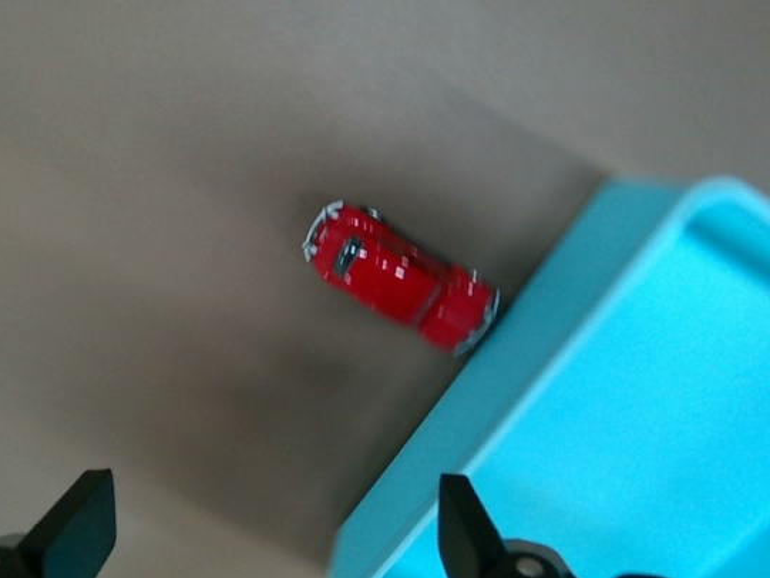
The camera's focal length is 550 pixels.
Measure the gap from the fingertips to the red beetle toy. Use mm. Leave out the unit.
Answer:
163
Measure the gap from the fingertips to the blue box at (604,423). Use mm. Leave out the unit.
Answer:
266
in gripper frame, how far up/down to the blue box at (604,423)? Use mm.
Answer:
down by 48
